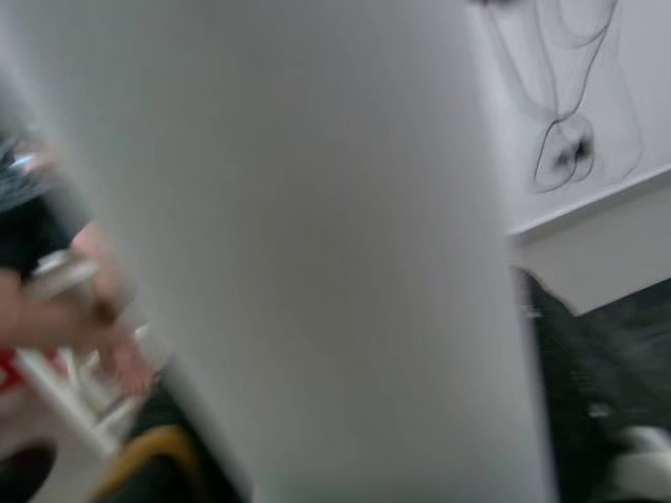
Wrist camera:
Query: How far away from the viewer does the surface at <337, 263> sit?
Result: About 0.050 meters.
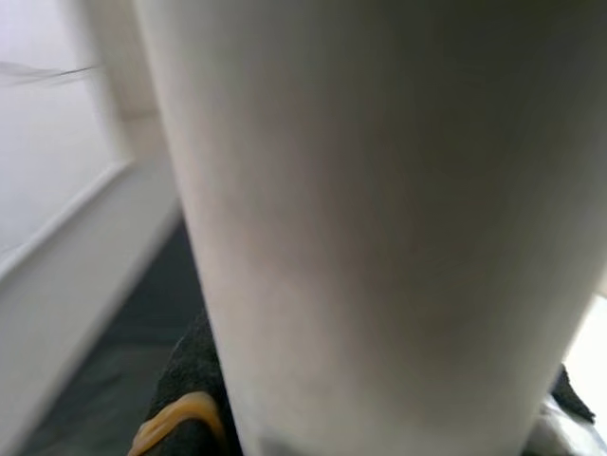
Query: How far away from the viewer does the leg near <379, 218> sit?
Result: About 0.044 meters.
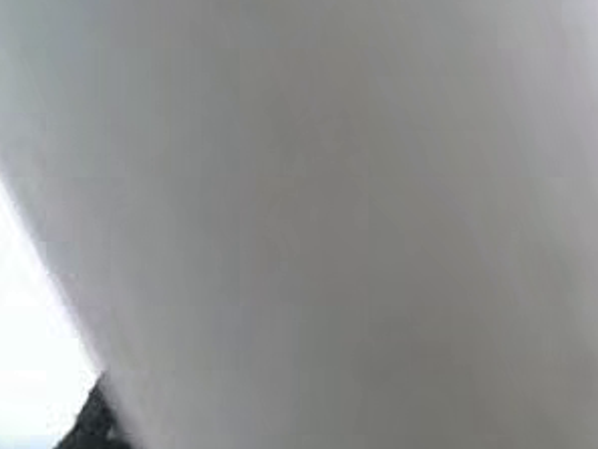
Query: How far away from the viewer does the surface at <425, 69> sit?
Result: About 0.052 meters.
